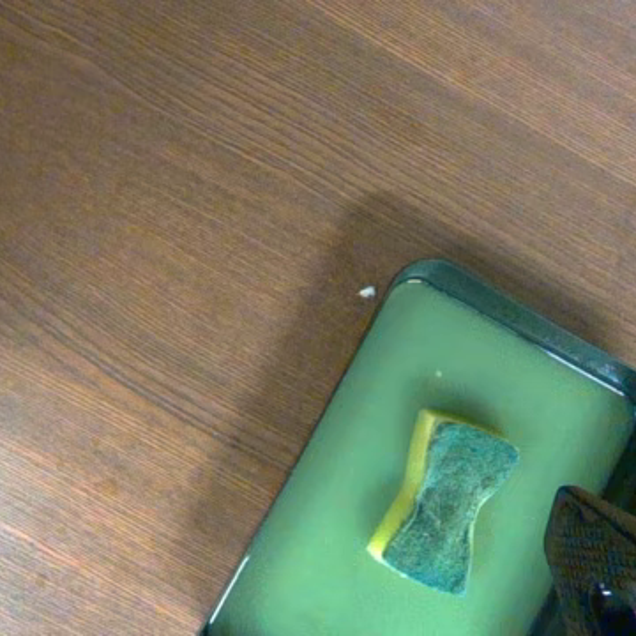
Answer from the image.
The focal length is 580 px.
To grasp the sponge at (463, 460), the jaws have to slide right.
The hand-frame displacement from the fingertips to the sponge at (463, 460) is 11.0 cm right, 14.2 cm down and 18.5 cm forward.
